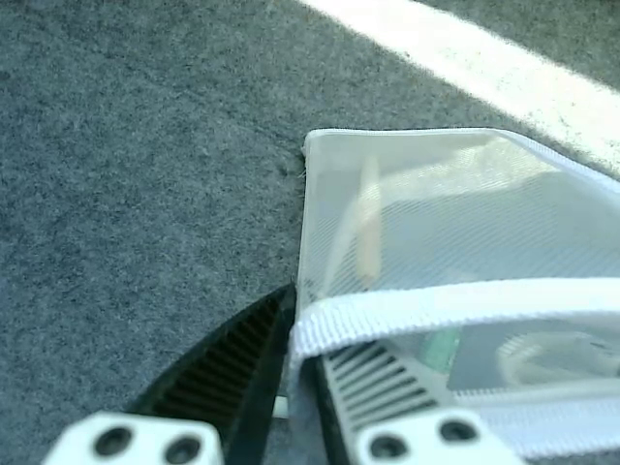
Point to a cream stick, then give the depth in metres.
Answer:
[368, 233], 0.265 metres

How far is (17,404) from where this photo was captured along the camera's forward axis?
10.69 inches

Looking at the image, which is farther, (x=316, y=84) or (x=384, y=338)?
(x=316, y=84)

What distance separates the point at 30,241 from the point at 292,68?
20.5 centimetres

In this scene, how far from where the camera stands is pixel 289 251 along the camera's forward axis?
280 mm

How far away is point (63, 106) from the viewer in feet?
0.968

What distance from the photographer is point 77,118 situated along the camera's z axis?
0.294m

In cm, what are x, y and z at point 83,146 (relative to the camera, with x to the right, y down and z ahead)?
(-14.9, -5.7, 29.1)

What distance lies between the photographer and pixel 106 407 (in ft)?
0.886

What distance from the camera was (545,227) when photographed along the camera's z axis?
0.259 m

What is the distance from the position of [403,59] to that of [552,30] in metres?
0.103

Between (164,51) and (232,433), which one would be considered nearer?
(232,433)

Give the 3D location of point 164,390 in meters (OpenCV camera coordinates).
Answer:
(-0.029, 0.032, 0.088)

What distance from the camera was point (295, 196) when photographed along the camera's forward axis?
0.931ft

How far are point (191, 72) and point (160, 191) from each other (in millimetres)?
84

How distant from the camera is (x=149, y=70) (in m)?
0.297

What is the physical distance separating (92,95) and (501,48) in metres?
0.276

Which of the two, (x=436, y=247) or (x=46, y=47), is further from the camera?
(x=46, y=47)
